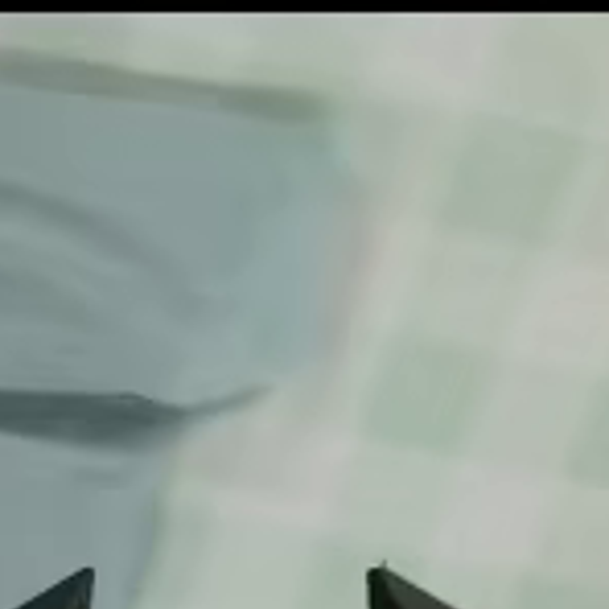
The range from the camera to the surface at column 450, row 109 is 341 millimeters.
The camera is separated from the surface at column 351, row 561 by 359 millimeters.
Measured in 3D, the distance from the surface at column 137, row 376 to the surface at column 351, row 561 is 110 millimeters.
